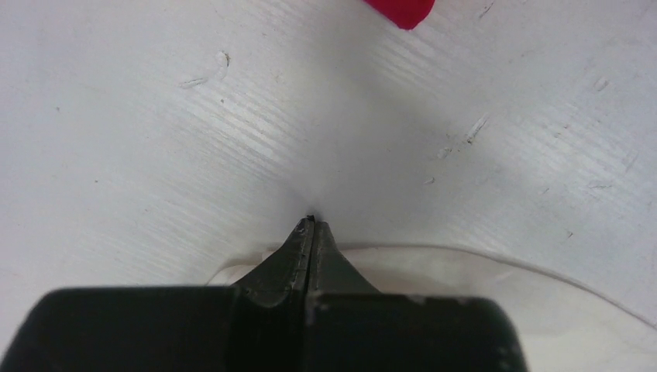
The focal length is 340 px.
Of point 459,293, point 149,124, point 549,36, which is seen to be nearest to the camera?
point 549,36

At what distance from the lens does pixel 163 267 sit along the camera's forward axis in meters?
0.166

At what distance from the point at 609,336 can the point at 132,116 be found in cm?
24.9

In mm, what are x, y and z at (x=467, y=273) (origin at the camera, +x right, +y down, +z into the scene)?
(67, 39, 157)

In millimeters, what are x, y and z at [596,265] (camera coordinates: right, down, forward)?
(124, 34, 151)

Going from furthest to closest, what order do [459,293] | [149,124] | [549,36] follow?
[459,293] > [149,124] > [549,36]

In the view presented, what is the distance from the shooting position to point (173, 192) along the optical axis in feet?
0.481

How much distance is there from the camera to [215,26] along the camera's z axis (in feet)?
0.383

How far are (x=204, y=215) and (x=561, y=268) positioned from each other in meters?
0.165

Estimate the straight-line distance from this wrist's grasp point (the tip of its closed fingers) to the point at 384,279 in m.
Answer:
0.044

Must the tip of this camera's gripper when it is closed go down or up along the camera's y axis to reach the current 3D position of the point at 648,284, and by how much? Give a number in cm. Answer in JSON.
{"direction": "down", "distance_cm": 2.7}

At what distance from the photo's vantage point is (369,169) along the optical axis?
137 millimetres

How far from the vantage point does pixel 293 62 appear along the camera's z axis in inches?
4.75

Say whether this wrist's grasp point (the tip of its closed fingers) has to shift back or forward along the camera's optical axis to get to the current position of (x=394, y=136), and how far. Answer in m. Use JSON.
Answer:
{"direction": "back", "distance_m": 0.019}

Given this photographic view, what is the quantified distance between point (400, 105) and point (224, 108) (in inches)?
2.64

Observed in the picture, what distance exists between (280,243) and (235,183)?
0.116 ft

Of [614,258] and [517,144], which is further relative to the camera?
[614,258]

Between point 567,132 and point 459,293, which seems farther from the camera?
point 459,293

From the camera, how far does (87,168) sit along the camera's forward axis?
0.472ft

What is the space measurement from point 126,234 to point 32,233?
48 millimetres

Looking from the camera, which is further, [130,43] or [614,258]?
[614,258]

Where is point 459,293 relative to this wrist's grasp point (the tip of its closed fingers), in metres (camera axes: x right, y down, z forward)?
(0.070, 0.033, 0.013)

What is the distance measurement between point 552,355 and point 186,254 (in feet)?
0.653

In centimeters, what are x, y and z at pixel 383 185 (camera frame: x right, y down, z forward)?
(2.4, -0.2, 14.0)

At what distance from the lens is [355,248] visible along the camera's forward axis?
0.154 metres

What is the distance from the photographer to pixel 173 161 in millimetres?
140

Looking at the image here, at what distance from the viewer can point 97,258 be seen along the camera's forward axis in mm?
166
